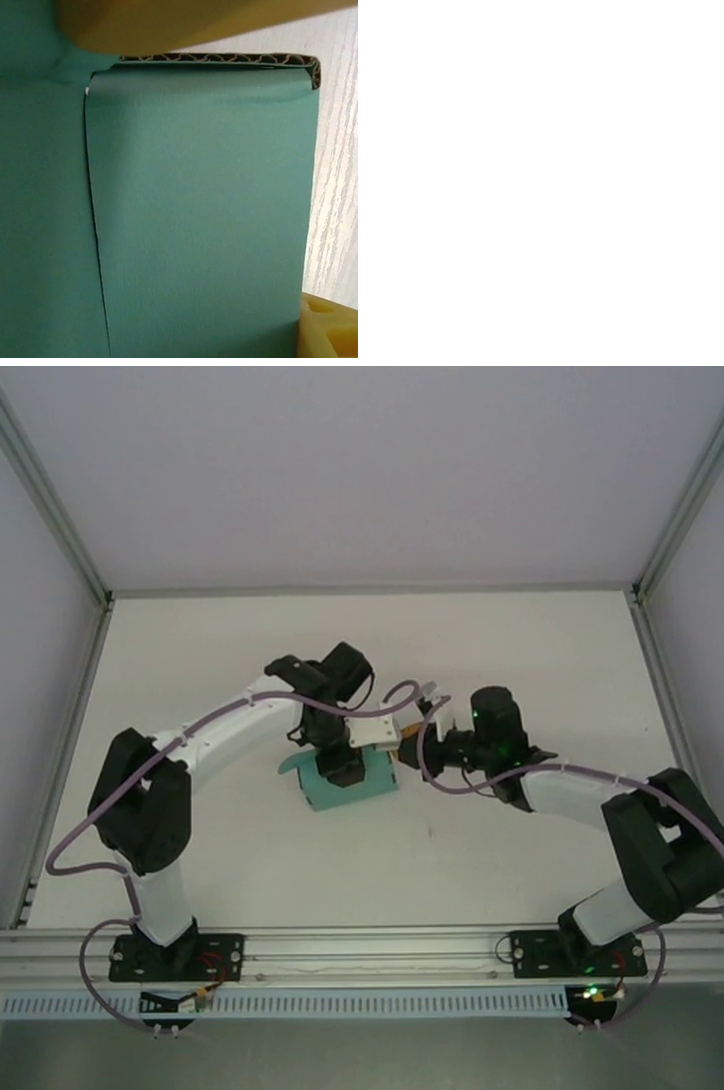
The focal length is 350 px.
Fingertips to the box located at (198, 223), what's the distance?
roughly 41 mm
